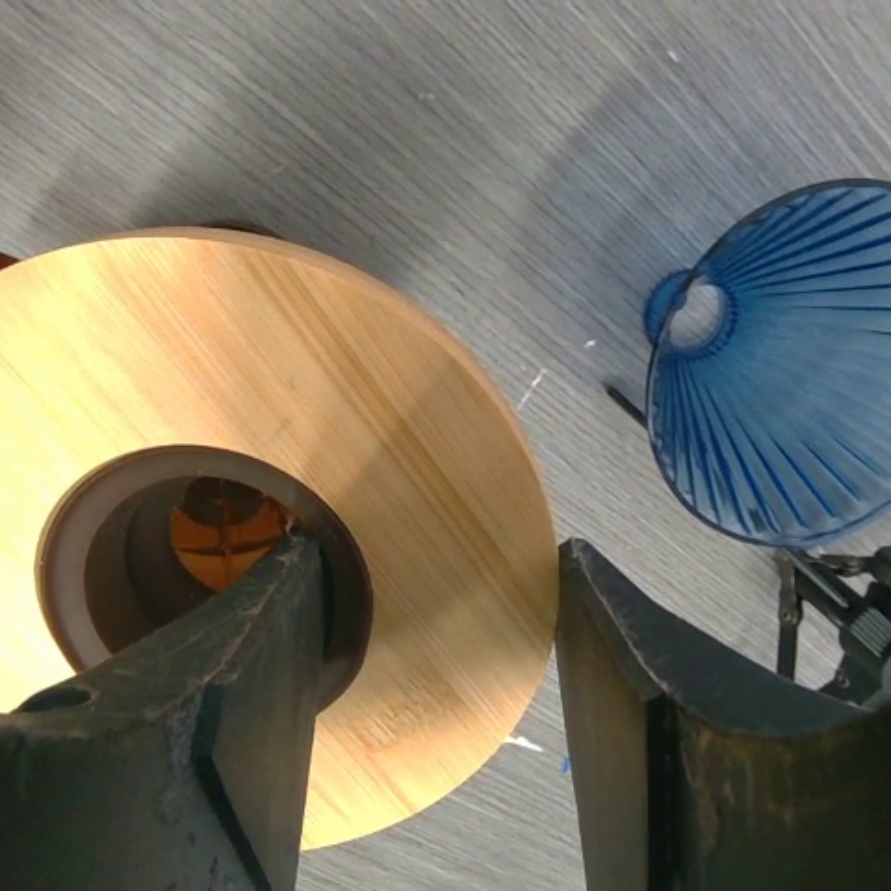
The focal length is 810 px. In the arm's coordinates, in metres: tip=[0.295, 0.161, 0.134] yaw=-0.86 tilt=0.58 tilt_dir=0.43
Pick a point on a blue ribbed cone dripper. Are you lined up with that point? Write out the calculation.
Blue ribbed cone dripper: pixel (825, 355)
Going straight down, the gripper lands at: (441, 552)
Error right in the picture: about 0.131 m
Error up in the picture: about 0.015 m
Picture right, in the arm's axes = (cos(yaw), sin(yaw)) = (cos(-0.86), sin(-0.86)) = (0.652, -0.758)
Picture up, in the arm's axes = (-sin(yaw), cos(yaw)) = (0.758, 0.652)
Move = error right * picture right + error up * picture up = 0.131 * (0.652, -0.758) + 0.015 * (0.758, 0.652) = (0.097, -0.090) m
New position = tip + move = (0.295, 0.161) + (0.097, -0.090) = (0.392, 0.071) m
Length of the move = sqrt(0.097^2 + (-0.090)^2) = 0.132 m
Lined up (within 0.02 m)? 0.132 >= 0.02, so no
